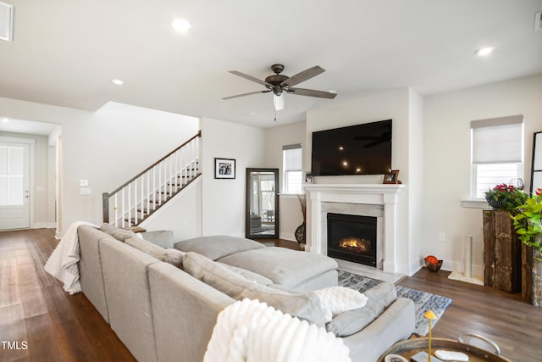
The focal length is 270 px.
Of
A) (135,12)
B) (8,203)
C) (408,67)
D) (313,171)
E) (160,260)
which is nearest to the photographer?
(160,260)

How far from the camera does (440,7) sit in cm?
214

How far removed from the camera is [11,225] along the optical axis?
706 centimetres

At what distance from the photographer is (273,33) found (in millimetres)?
2520

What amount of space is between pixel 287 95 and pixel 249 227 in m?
3.31

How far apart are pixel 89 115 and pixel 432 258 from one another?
21.5ft

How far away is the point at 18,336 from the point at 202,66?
10.0 ft

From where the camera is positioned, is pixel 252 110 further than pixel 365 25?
Yes

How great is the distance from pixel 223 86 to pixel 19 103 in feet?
11.7

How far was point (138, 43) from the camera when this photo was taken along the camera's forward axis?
271 centimetres

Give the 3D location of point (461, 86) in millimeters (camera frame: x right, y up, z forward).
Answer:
(2676, 1323, 3865)

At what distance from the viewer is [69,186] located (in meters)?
5.11

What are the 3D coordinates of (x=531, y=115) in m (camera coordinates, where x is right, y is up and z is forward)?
(3.30, 0.83, 3.48)

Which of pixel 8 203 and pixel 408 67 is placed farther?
pixel 8 203

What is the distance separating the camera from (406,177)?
3.92 m

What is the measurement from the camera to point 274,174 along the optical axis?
652cm

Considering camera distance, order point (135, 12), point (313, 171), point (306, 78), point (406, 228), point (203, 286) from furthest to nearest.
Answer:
point (313, 171), point (406, 228), point (306, 78), point (135, 12), point (203, 286)

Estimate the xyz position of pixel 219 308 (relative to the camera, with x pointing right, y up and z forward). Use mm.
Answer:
(-204, -505, 1092)

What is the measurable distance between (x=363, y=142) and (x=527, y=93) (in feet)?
6.73

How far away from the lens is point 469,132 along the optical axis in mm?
3906

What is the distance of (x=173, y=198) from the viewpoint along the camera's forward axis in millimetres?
5434

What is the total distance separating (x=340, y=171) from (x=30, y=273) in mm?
4741

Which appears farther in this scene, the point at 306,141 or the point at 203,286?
the point at 306,141
